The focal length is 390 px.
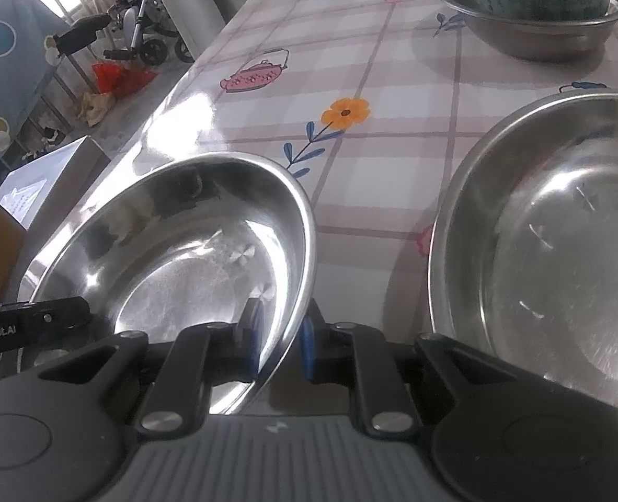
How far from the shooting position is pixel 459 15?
0.970ft

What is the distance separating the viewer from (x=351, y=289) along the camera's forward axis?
18.5 cm

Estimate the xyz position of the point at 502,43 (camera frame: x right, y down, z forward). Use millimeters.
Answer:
(144, -145, 228)

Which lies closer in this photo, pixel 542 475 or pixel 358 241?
pixel 542 475

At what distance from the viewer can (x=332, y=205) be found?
0.219 m

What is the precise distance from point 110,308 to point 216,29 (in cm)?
158.4

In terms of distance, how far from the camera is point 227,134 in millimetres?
305

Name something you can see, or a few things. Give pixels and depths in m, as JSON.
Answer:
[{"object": "deeper steel basin", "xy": [533, 33], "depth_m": 0.192}]

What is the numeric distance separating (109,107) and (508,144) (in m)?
2.222

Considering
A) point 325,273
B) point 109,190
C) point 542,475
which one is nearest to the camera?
point 542,475

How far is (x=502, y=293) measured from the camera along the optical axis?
148 millimetres

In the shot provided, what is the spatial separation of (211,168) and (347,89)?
14.3cm

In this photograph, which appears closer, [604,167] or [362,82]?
[604,167]

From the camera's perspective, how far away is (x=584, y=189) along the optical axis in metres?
0.158

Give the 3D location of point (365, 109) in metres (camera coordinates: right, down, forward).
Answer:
(0.041, -0.098, 0.259)

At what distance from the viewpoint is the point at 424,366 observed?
0.267ft

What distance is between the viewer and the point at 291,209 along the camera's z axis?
16.6cm

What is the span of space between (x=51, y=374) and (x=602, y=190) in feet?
0.738
